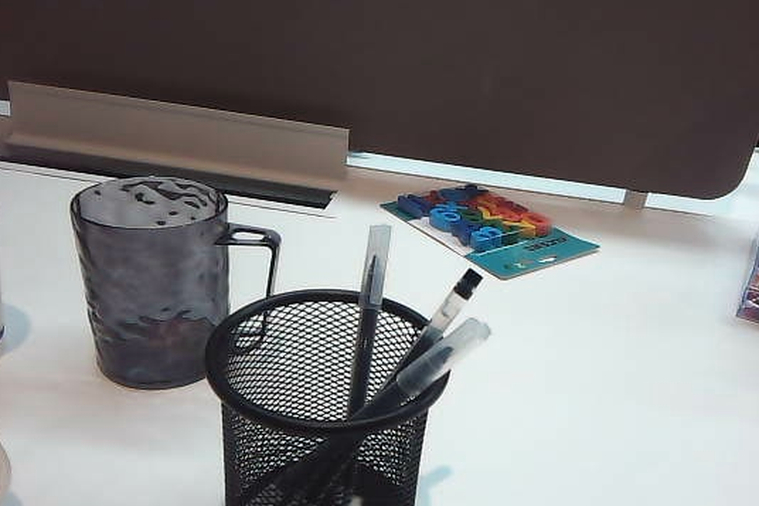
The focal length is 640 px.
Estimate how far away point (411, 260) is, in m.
0.54
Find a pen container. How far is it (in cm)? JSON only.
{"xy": [281, 355], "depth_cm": 27.7}
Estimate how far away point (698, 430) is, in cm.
38.1
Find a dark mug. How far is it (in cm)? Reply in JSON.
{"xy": [155, 235], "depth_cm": 31.5}
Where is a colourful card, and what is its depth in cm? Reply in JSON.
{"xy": [494, 231], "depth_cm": 58.6}
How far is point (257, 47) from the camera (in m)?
0.68
